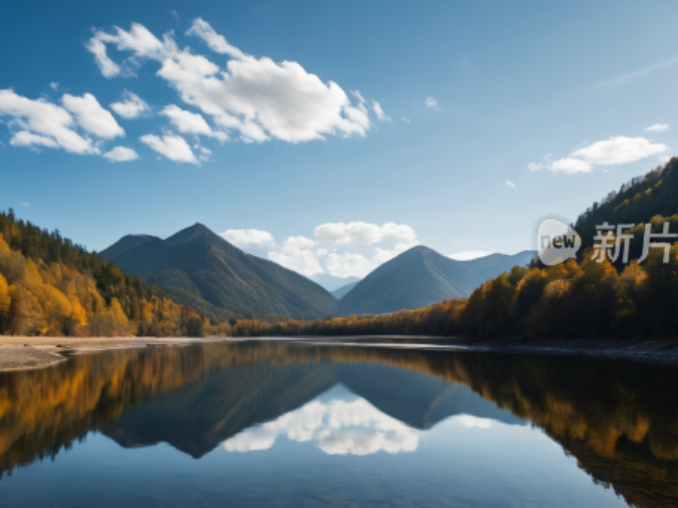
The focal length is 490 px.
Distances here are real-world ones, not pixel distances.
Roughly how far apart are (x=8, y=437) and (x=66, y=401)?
1051 cm

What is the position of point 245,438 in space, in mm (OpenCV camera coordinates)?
(-4073, 7730, 20334)

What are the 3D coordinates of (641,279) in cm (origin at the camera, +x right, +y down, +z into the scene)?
(4748, 396, 8681)

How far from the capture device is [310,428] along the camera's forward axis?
23.0m

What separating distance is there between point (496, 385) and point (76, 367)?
4232cm

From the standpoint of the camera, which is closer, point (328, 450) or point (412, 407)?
point (328, 450)

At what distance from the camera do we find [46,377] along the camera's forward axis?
3883cm

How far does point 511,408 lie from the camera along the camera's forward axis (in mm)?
28003

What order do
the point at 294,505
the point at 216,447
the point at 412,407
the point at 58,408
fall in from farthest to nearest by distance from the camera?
the point at 412,407, the point at 58,408, the point at 216,447, the point at 294,505

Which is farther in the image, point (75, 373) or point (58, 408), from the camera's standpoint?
point (75, 373)

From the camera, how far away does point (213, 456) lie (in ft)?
55.6

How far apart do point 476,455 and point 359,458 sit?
3.95 metres

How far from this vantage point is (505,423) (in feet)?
77.9

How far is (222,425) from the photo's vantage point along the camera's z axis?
23.2 metres

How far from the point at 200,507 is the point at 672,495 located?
37.1 feet

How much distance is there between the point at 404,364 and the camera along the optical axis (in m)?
64.4

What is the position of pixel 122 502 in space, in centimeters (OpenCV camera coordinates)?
(-542, 619, 1167)

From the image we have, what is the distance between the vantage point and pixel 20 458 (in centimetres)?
1491

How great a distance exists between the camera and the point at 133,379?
138ft

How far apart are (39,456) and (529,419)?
824 inches

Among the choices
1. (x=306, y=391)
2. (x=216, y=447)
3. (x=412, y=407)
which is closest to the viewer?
(x=216, y=447)

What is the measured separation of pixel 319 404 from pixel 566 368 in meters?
33.7

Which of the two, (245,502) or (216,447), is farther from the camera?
(216,447)
